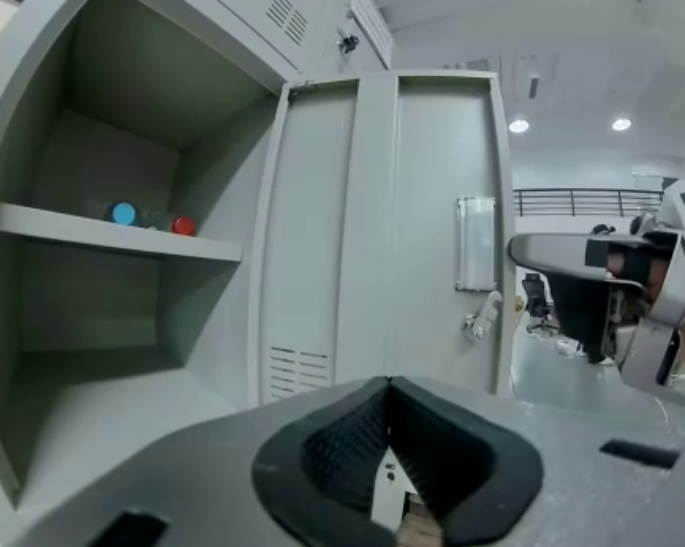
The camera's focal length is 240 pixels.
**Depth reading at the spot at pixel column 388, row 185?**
The depth is 20.5 centimeters.

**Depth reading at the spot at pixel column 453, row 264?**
The depth is 18.9 centimeters.

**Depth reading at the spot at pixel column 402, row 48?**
The depth is 119.0 centimeters.

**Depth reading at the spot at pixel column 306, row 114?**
The depth is 25.8 centimeters.

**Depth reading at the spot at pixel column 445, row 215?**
The depth is 19.2 centimeters.

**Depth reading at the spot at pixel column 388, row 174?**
The depth is 20.5 centimeters.

